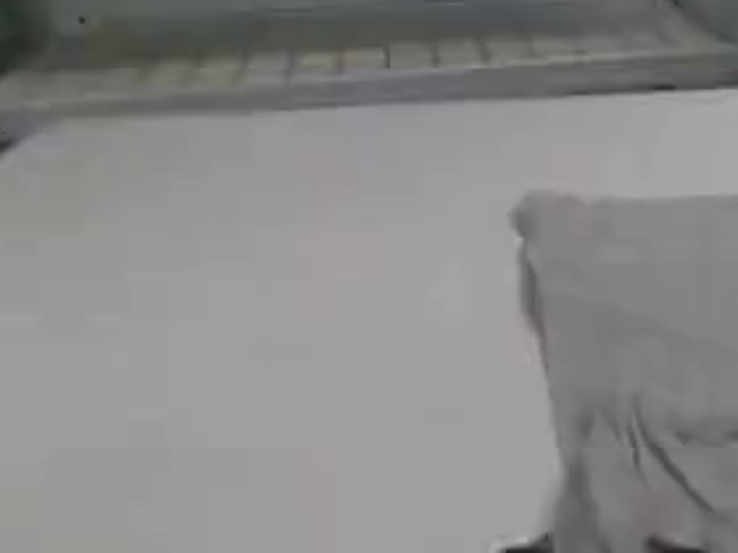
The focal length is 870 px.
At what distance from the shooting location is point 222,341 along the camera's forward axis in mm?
406

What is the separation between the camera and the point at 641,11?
1.226 metres

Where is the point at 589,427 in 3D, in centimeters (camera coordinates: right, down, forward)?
(7.8, 5.4, 30.1)

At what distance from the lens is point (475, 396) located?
34.4cm

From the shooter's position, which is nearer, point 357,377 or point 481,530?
point 481,530

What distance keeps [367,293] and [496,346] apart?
0.081m

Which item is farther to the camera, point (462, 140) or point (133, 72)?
point (133, 72)

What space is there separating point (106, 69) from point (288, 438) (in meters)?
0.944

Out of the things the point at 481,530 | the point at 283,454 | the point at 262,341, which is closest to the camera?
the point at 481,530

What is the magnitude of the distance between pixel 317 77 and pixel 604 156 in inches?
21.58

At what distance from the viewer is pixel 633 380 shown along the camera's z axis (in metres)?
0.325

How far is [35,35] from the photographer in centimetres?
136.7

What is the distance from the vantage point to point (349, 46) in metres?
1.171

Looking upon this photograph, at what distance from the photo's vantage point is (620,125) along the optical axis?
615mm

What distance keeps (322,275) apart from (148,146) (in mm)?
265

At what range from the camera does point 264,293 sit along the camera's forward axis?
441 millimetres

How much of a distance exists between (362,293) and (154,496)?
0.499ft

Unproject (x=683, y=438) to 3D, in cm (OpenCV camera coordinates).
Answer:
(11.0, 5.7, 28.9)

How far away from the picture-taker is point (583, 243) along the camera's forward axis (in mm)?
440

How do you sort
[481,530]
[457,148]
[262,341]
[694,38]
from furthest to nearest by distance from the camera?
1. [694,38]
2. [457,148]
3. [262,341]
4. [481,530]

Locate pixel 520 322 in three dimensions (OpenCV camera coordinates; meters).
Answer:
(0.069, 0.021, 0.390)

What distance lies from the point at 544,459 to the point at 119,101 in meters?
0.860

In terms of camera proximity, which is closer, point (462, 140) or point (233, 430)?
point (233, 430)
